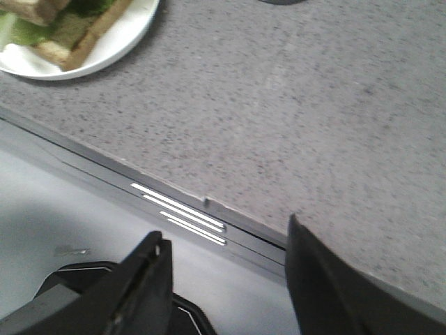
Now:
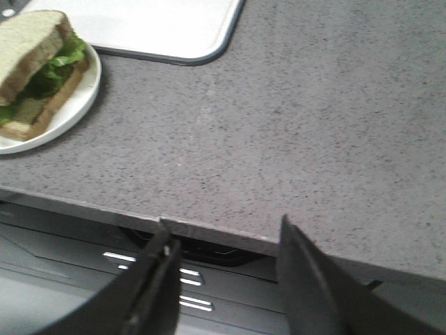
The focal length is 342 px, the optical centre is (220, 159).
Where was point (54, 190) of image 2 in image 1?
[91, 137]
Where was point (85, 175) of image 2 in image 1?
[127, 126]
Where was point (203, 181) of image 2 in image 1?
[261, 164]
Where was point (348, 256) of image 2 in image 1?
[414, 295]
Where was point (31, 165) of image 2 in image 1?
[67, 100]
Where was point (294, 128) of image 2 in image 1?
[385, 118]
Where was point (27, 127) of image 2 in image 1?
[66, 53]
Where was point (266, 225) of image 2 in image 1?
[326, 235]
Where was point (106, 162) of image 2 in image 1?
[152, 115]
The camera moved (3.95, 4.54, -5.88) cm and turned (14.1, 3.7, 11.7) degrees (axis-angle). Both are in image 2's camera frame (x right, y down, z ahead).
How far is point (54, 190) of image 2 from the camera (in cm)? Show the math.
Match in image 1: (91, 137)
Lens distortion: small
Without the rotation = (91, 137) rotated by (-14.1, -3.7, -11.7) degrees = (69, 253)
Disparity in y = 253 - 190 = 63 px
Pixels from centre = 253 - 159 = 94 px
Depth = (focal length · move down - pixels from centre · move ahead) / disparity = (342 · 4.54 - 94 · (-5.88)) / 63 = (1552.68 - (-552.72)) / 63 = 2105.4 / 63 = 33.4 cm
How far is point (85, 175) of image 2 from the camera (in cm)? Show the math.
Match in image 1: (127, 126)
Lens distortion: small
Without the rotation = (127, 126) rotated by (-14.1, -3.7, -11.7) degrees = (105, 233)
Disparity in y = 233 - 175 = 58 px
Pixels from centre = 233 - 159 = 74 px
Depth = (focal length · move down - pixels from centre · move ahead) / disparity = (342 · 4.54 - 74 · (-5.88)) / 58 = (1552.68 - (-435.12)) / 58 = 1987.8 / 58 = 34.3 cm
